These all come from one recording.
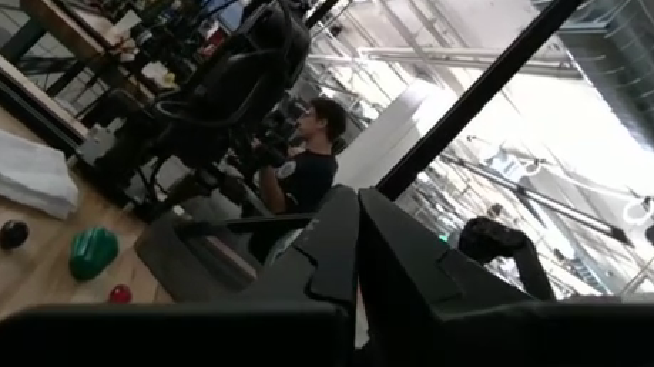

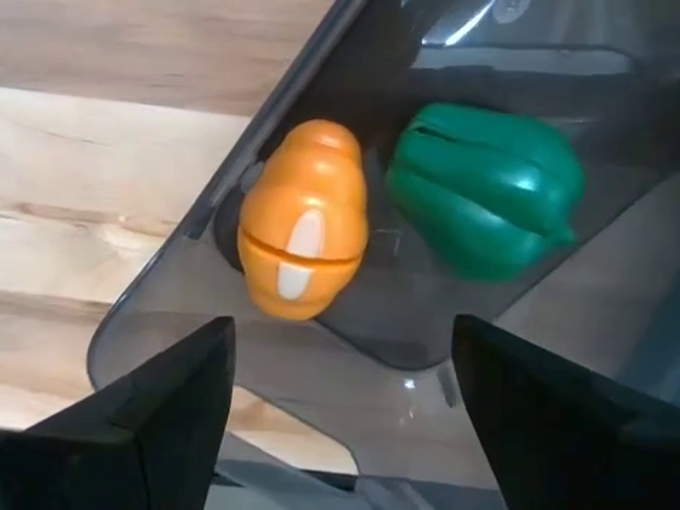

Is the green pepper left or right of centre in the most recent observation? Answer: right
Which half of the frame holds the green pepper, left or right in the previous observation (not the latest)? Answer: left
